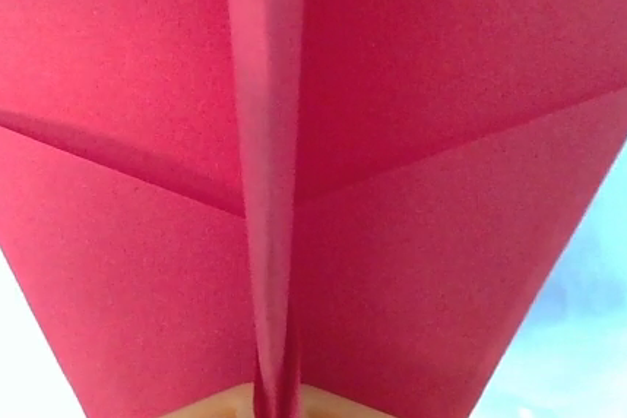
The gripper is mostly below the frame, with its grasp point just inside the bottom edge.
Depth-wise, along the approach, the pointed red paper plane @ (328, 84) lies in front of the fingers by 1 in.
